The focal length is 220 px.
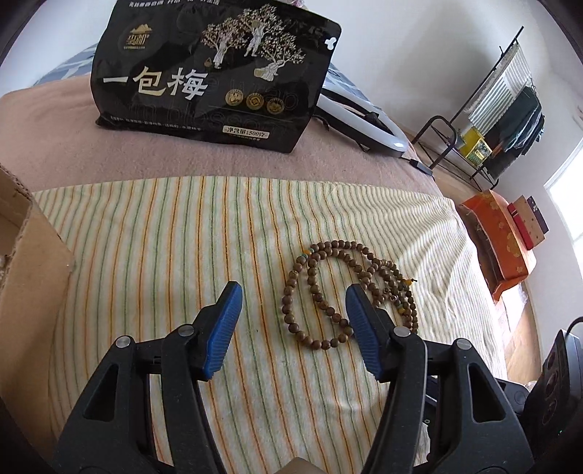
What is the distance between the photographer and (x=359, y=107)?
0.434 metres

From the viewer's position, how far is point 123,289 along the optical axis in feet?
0.334

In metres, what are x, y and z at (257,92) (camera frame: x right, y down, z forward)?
(-0.032, -0.126, 0.177)

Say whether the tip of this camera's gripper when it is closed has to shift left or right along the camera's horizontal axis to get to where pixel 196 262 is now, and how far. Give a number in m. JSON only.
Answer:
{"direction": "left", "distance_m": 0.060}

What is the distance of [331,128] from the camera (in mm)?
318

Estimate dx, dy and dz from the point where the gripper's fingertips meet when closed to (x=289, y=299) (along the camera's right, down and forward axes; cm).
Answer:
(-0.2, 1.0, 0.9)

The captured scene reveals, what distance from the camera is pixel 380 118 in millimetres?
431

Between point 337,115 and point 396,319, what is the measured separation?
0.884ft

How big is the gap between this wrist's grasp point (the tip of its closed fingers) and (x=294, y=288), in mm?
18

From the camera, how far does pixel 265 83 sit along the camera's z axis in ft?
0.567

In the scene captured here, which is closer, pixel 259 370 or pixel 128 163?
pixel 259 370

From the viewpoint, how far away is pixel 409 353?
2.36 inches

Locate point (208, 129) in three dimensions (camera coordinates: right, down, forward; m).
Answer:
(-0.080, -0.096, 0.190)

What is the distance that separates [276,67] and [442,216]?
324 millimetres

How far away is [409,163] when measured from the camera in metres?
0.383

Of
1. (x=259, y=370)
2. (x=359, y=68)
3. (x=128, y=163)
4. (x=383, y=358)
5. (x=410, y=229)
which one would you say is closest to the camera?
(x=383, y=358)

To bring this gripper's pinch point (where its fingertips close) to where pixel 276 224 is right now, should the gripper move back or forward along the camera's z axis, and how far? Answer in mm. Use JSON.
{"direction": "forward", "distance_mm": 41}

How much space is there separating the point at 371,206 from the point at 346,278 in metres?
0.104

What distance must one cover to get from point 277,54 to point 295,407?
272 millimetres

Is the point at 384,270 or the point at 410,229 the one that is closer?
the point at 384,270

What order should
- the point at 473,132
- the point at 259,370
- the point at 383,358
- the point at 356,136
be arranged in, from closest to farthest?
the point at 383,358 < the point at 259,370 < the point at 356,136 < the point at 473,132

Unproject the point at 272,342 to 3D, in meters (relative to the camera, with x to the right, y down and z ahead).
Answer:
(-0.012, 0.068, 0.123)

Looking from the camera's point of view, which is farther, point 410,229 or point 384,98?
point 384,98

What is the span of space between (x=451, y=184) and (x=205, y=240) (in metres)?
2.037

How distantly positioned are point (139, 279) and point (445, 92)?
2276 mm

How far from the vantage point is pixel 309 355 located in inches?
4.98

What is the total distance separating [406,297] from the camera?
7.23 inches
